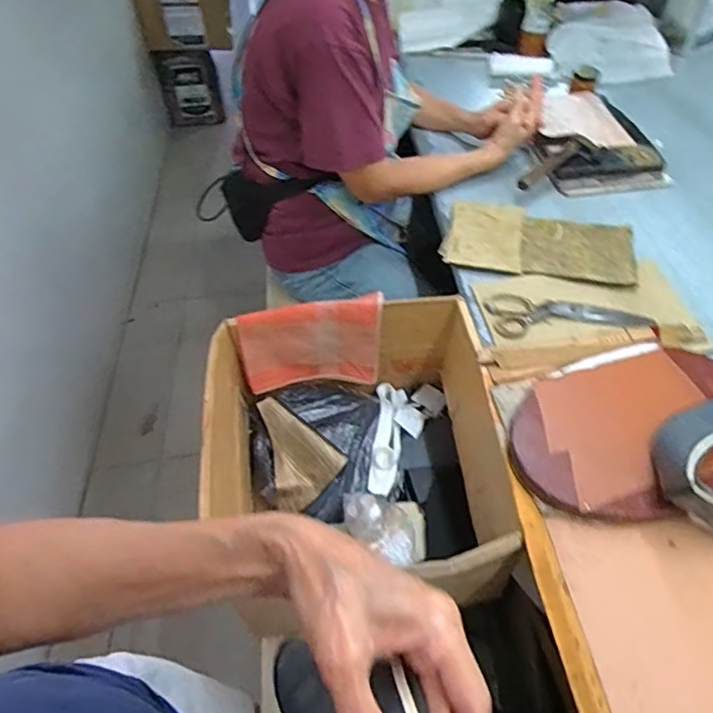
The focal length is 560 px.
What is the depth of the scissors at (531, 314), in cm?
79.2
